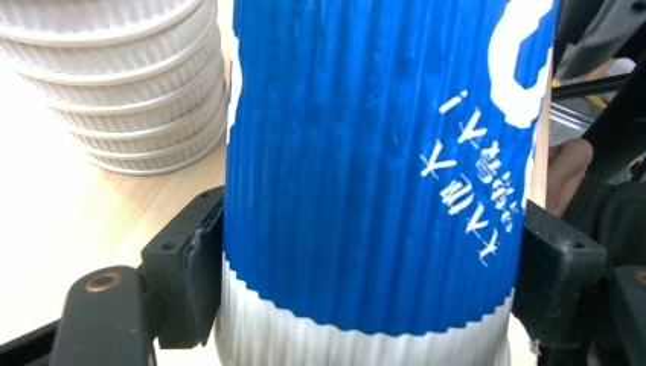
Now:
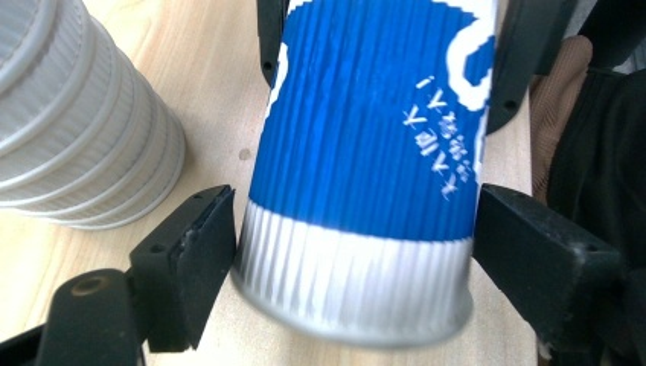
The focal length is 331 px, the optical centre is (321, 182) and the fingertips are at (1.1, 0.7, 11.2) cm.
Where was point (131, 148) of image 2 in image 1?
[195, 95]
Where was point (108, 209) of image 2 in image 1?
[142, 150]
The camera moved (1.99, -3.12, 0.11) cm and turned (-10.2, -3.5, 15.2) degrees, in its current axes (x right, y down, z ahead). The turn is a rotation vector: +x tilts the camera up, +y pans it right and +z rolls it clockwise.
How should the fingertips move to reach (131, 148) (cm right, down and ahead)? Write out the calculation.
Same point in image 1: (195, 95)
Lens distortion: small
Corrected for the turn = (195, 95) rotated by (10.2, 3.5, -15.2) degrees = (185, 68)
Parallax in y = 68 - 148 = -80 px
Pixels from centre = 68 - 182 = -114 px
Depth = (focal length · move down - pixels from centre · move ahead) / parallax = (331 · (-3.12) - (-114) · 0.11) / (-80) = (-1032.72 - (-12.54)) / (-80) = -1020.18 / (-80) = 12.8 cm
Right of the camera = (x - centre x) · depth / focal length = (131 - 321) · 12.8 / 331 = -7.3 cm
Down from the camera = (y - centre y) · depth / focal length = (148 - 182) · 12.8 / 331 = -1.3 cm
From the fingertips = (right, down, depth) - fingertips = (-7.3, -1.3, 12.8) - (1.1, 0.7, 11.2) = (-8.4, -2.0, 1.6) cm
Is that point where the fingertips would close? no
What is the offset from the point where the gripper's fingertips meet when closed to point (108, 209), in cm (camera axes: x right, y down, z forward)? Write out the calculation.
Same point in image 1: (142, 150)
Lens distortion: small
Corrected for the turn = (142, 150) rotated by (10.2, 3.5, -15.2) degrees = (154, 137)
Parallax in y = 137 - 209 = -72 px
Pixels from centre = 137 - 182 = -45 px
Depth = (focal length · move down - pixels from centre · move ahead) / parallax = (331 · (-3.12) - (-45) · 0.11) / (-72) = (-1032.72 - (-4.95)) / (-72) = -1027.77 / (-72) = 14.3 cm
Right of the camera = (x - centre x) · depth / focal length = (108 - 321) · 14.3 / 331 = -9.2 cm
Down from the camera = (y - centre y) · depth / focal length = (209 - 182) · 14.3 / 331 = 1.2 cm
From the fingertips = (right, down, depth) - fingertips = (-9.2, 1.2, 14.3) - (1.1, 0.7, 11.2) = (-10.3, 0.5, 3.1) cm
Is that point where the fingertips would close? no
